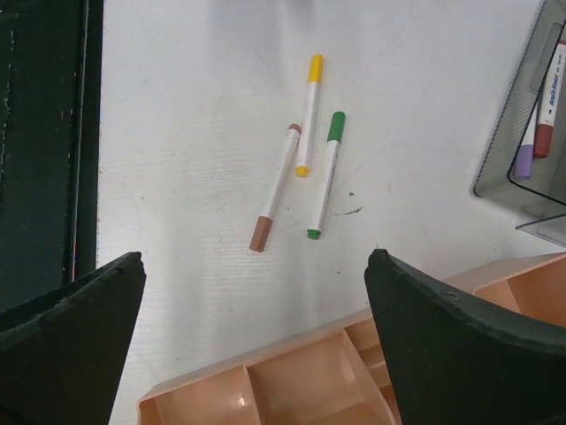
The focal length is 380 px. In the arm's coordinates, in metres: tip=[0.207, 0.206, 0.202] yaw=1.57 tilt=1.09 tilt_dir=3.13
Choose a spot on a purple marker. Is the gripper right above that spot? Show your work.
Purple marker: pixel (523, 167)
Going straight down, the gripper lands at: (253, 281)
Gap right in the image ≈ 0.242 m
Gap up in the image ≈ 0.099 m
Image right, in the arm's axes = (cos(yaw), sin(yaw)) = (cos(1.57), sin(1.57)) = (0.001, 1.000)
Image up, in the arm's axes = (-sin(yaw), cos(yaw)) = (-1.000, 0.001)
Move = gap right * image right + gap up * image up = 0.242 * (0.001, 1.000) + 0.099 * (-1.000, 0.001) = (-0.099, 0.242) m
Target = tip + move = (0.207, 0.206) + (-0.099, 0.242) = (0.108, 0.448) m
Length of the move = sqrt((-0.099)^2 + 0.242^2) = 0.261 m
Lined up (within 0.02 m)? 0.261 >= 0.02, so no
